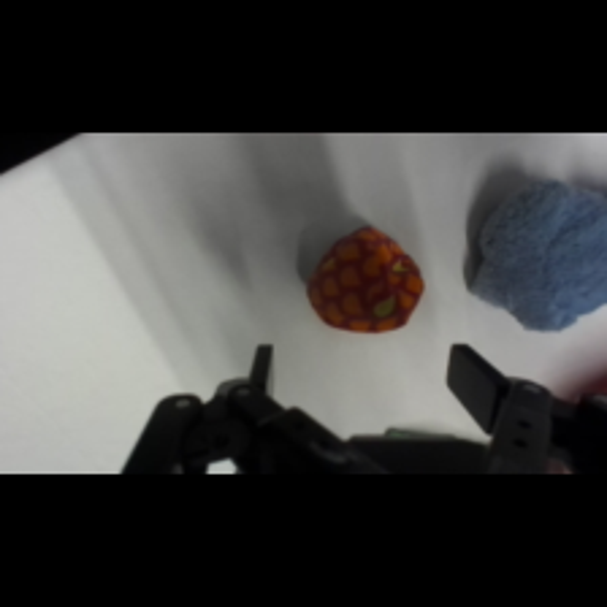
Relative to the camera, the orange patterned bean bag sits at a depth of 16.6 centimetres.
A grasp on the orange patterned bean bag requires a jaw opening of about 5.6 centimetres.
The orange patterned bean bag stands 6.1 centimetres high.
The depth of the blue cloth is 17.4 centimetres.
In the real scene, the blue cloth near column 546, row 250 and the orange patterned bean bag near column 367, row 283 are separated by 9.8 centimetres, point to point.
